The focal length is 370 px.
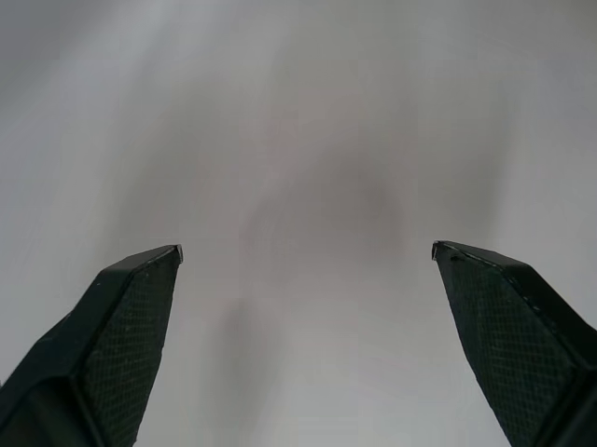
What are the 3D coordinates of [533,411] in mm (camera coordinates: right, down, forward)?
(41, 32, 62)

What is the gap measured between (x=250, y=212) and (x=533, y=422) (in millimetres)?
104

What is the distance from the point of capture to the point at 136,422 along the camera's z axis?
7.2 centimetres

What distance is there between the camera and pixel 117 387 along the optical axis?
0.208 ft

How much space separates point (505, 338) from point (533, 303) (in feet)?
0.034

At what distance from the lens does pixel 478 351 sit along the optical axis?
0.260 ft

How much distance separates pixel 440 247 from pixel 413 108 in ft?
0.250

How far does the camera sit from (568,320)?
61 millimetres

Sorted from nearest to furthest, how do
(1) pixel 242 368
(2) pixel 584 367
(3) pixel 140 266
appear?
(2) pixel 584 367 → (3) pixel 140 266 → (1) pixel 242 368

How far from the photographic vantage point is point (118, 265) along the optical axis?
0.267ft

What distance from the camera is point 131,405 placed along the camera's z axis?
69mm

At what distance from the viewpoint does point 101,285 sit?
0.229 feet

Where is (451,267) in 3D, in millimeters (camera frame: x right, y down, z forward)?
(39, 11, 91)

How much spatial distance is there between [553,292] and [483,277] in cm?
1.2

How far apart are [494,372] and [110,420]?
7.3 centimetres

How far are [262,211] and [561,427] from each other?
105 mm

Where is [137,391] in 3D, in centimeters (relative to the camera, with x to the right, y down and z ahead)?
(-3.0, 3.3, 7.1)

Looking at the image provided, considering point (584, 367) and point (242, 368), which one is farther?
point (242, 368)

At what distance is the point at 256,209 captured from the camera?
0.141 m

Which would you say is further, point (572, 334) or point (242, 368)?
point (242, 368)

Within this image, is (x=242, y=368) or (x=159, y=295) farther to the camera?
(x=242, y=368)

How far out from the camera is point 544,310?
62mm

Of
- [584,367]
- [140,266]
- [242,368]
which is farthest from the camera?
[242,368]
